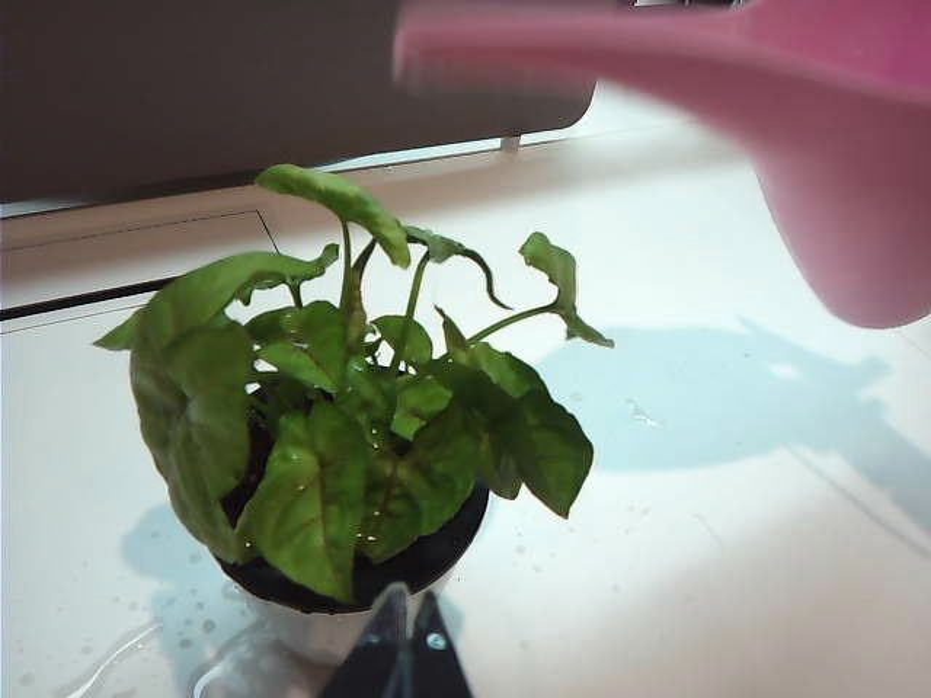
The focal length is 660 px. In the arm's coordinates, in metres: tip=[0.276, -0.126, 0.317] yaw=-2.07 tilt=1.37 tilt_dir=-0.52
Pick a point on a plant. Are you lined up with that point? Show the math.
Plant: at (365, 422)
Going straight down, the gripper lands: below the picture
Gap right in the picture ≈ -0.023 m
Gap up in the picture ≈ 0.107 m
Picture right, in the arm's axes = (cos(yaw), sin(yaw)) = (cos(-2.07), sin(-2.07)) = (-0.479, -0.878)
Picture up, in the arm's axes = (-sin(yaw), cos(yaw)) = (0.878, -0.479)
Move = gap right * picture right + gap up * picture up = -0.023 * (-0.479, -0.878) + 0.107 * (0.878, -0.479) = (0.105, -0.031) m
Target = tip + move = (0.276, -0.126) + (0.105, -0.031) = (0.381, -0.157) m
Distance to move = sqrt(0.105^2 + (-0.031)^2) = 0.109 m
Lined up (within 0.02 m)? 0.109 >= 0.02, so no
